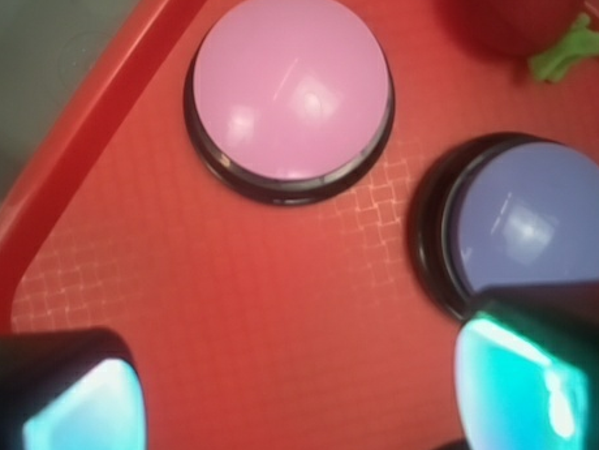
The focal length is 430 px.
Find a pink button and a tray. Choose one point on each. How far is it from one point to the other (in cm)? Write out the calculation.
Pink button: pixel (292, 93), depth ≈ 15.4 cm
Tray: pixel (292, 347), depth ≈ 18.5 cm
Difference in the image plane ≈ 10.2 cm
Depth difference = 18.5 - 15.4 = 3.1 cm
Straight-line distance = √(difference in the image plane² + depth difference²) = √(10.2² + 3.1²) = 10.7 cm
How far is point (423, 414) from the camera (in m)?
0.187
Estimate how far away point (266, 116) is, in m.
0.153
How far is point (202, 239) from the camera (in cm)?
18.4
